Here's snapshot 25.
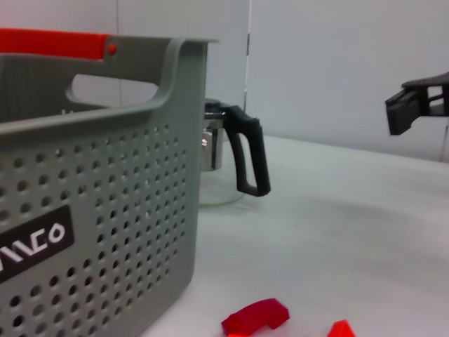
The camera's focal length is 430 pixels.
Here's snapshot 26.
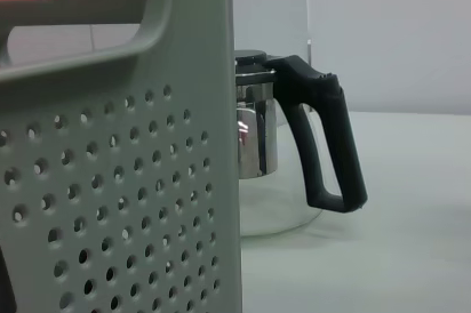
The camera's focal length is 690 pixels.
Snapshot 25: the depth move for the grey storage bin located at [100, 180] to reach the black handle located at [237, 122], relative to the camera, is farther
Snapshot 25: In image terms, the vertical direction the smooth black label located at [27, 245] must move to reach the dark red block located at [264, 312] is down.
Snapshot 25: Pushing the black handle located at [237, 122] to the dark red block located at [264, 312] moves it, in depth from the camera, closer
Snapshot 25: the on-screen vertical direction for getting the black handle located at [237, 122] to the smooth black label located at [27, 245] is down
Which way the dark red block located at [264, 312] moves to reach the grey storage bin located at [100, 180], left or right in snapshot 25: left.
